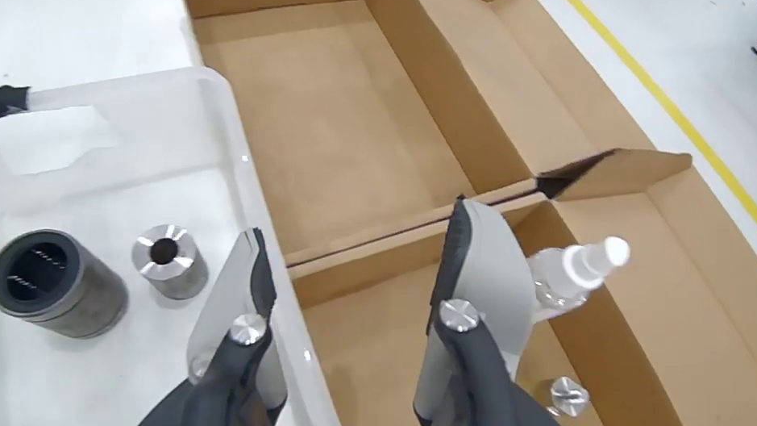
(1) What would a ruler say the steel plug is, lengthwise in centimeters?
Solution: 5.6 cm
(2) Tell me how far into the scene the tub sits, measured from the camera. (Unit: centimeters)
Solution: 24.6 cm
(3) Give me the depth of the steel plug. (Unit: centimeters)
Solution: 24.8 cm
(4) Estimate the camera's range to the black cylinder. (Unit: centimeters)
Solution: 21.0 cm
